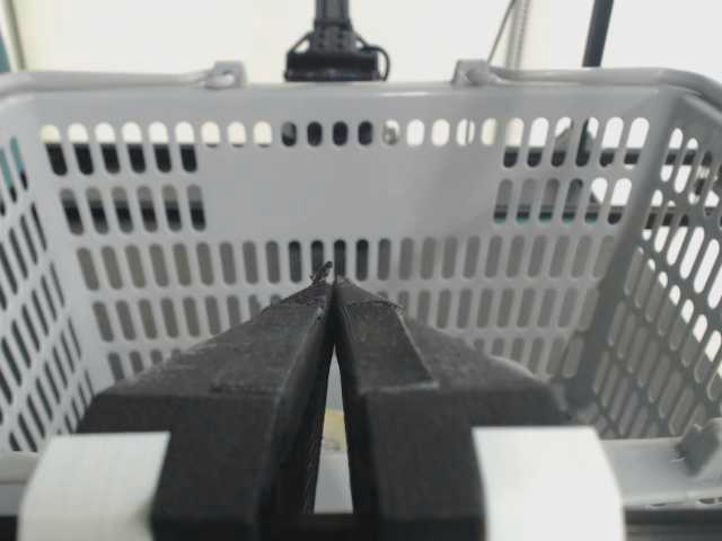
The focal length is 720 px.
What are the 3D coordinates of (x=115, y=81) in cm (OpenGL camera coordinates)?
(-13.6, 10.8, -42.0)

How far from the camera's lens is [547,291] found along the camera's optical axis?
544 mm

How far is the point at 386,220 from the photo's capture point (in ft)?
1.631

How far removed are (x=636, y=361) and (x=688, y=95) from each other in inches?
7.19

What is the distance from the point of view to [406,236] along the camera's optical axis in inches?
19.85

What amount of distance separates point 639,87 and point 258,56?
0.740m

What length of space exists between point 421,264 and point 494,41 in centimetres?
65.7

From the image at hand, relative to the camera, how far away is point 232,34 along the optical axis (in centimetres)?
105.4

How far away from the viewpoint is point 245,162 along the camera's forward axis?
1.524 ft

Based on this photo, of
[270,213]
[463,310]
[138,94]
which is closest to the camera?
[138,94]

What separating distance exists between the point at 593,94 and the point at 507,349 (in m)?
0.216

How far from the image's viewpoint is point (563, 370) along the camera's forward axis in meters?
0.568

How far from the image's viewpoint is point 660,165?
46.5 centimetres

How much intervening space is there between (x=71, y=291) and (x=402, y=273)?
234mm

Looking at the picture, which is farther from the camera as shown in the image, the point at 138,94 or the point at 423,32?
the point at 423,32

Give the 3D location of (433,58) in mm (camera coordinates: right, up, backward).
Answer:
(129, 313, -1079)

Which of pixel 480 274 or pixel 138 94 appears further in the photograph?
pixel 480 274

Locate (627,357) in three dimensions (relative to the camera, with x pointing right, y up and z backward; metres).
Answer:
(0.198, -0.065, -0.507)

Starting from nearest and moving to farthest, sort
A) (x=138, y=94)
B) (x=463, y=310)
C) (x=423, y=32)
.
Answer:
(x=138, y=94)
(x=463, y=310)
(x=423, y=32)

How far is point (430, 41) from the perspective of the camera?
1.066m

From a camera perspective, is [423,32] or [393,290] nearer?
[393,290]

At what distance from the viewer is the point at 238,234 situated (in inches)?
19.57

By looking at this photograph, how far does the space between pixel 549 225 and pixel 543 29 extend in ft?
2.101
